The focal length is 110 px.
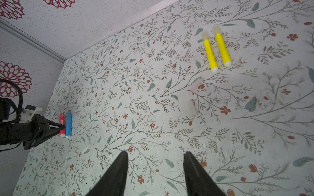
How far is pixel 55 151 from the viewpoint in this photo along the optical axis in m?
0.443

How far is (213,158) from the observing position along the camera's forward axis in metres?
0.222

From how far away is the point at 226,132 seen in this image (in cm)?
22.8

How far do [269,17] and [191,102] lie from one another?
0.279m

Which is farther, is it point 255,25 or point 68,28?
point 68,28

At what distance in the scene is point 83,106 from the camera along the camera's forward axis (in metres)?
0.473

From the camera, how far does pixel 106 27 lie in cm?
59.6

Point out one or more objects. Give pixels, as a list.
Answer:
- clear cap (192, 108)

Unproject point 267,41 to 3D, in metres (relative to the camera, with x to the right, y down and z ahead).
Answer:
(0.261, -0.118, 0.257)

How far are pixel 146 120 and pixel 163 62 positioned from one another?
0.188 meters

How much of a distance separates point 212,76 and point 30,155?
82.1 centimetres

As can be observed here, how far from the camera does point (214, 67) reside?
27.4 cm

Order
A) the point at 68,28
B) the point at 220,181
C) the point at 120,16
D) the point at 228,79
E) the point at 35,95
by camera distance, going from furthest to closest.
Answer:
the point at 35,95, the point at 68,28, the point at 120,16, the point at 228,79, the point at 220,181

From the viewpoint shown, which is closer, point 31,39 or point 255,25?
point 255,25

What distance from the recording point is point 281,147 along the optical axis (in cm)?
18.8

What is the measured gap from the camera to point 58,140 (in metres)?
0.459

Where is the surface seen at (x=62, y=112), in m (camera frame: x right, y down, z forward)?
(-0.451, 0.079, 0.527)

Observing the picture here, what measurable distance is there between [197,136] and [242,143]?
0.271 ft
